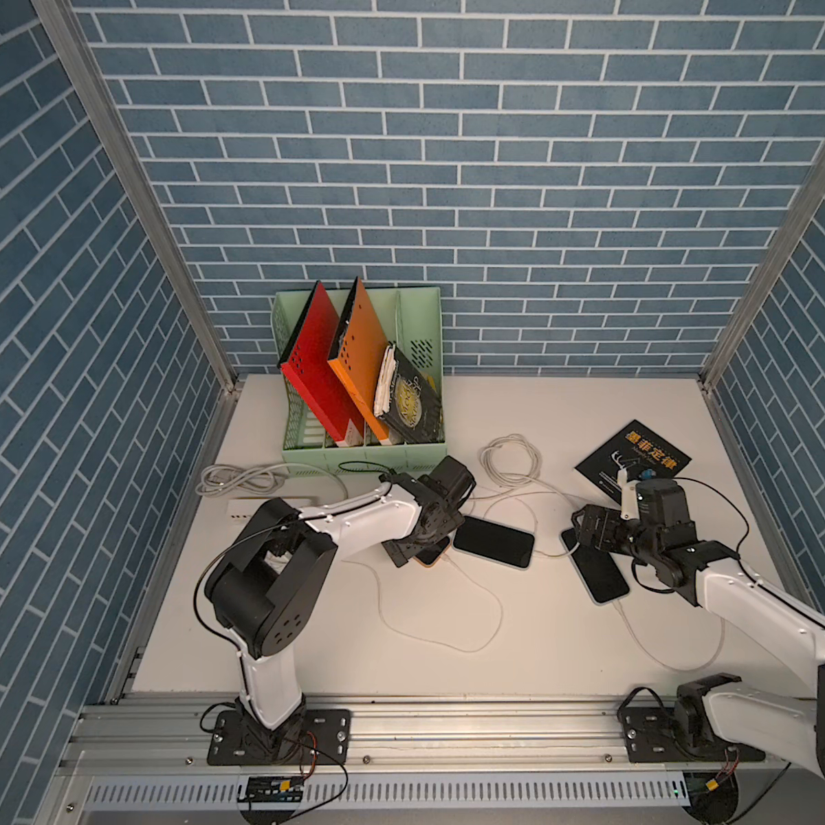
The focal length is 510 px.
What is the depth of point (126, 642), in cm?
88.4
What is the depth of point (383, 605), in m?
0.882
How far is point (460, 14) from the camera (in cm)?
71.4
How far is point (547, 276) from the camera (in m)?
1.055
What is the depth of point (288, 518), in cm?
51.1
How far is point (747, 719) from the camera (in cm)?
58.0
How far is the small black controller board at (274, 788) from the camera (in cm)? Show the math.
Edges: (246, 788), (302, 788)
Actual size ≈ 8.2 cm
Size in pixels = 302 - 246 = 56 px
Depth = focal length · actual size / size in pixels = 510 · 8.2 / 56 = 74.7 cm
